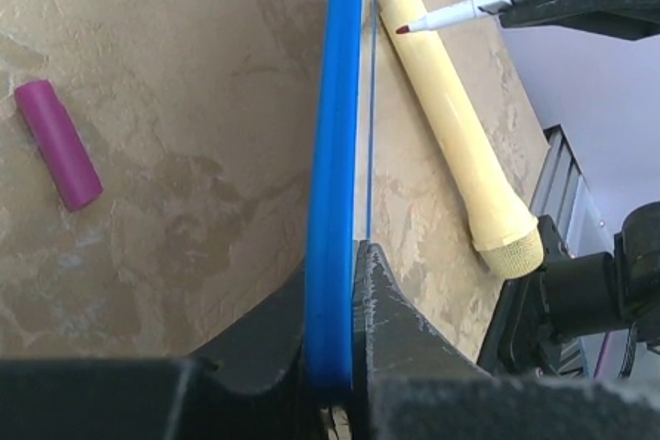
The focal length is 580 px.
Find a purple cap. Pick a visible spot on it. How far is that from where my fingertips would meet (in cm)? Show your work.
Where the fingertips would meet: pixel (348, 258), depth ~ 14.8 cm
Purple cap: pixel (64, 151), depth ~ 18.1 cm
Forward = object depth - fingertip depth = 18.1 - 14.8 = 3.3 cm
Right of the fingertips ~ -9.2 cm
Down from the fingertips ~ -2.8 cm
Total distance = sqrt(forward**2 + right**2 + down**2) = sqrt(3.3**2 + (-9.2)**2 + (-2.8)**2) = 10.2 cm
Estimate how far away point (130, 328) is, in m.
0.19
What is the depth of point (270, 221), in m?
0.26
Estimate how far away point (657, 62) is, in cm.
64.7
